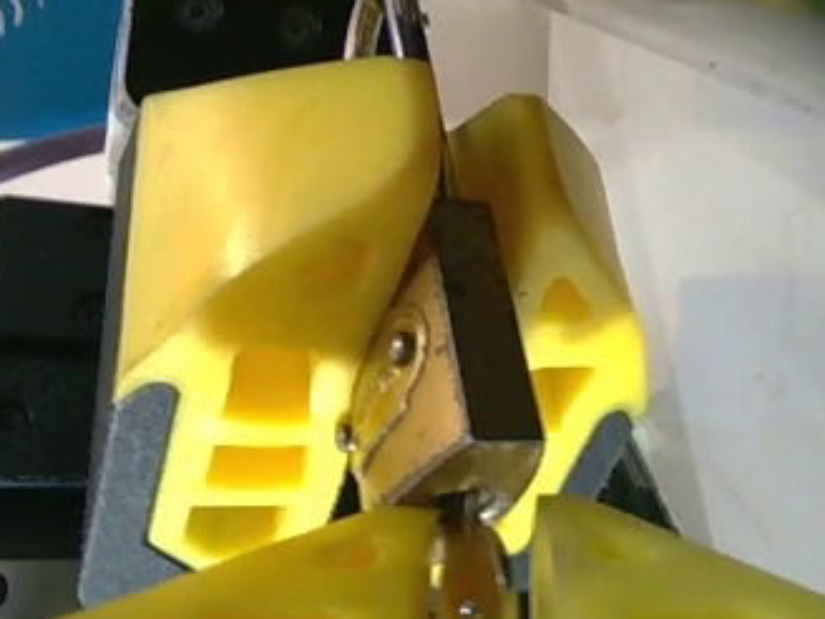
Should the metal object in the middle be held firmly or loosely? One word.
Firmly
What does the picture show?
A brass padlock sits between yellow gripper-like fingers, with another pair of yellow fingers holding a brass-coloured piece at its bottom end.
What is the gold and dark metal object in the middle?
It is a brass padlock.
fingers to the brass padlock at x=456, y=368 how far
~21 millimeters.
